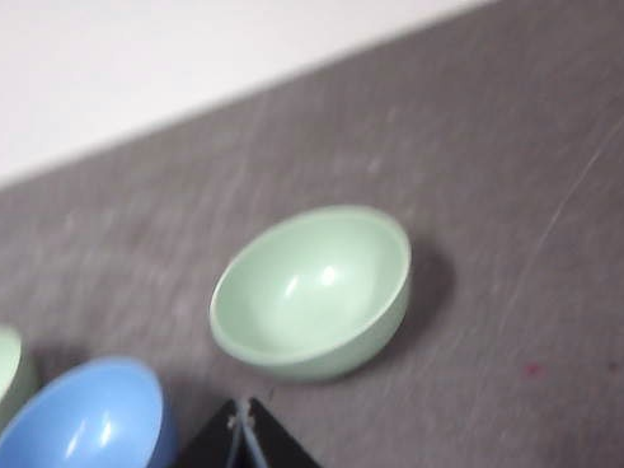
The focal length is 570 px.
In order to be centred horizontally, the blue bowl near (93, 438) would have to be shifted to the right.
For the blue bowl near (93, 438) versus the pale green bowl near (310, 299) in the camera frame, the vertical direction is down.
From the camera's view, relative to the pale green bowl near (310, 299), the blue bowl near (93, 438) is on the left.
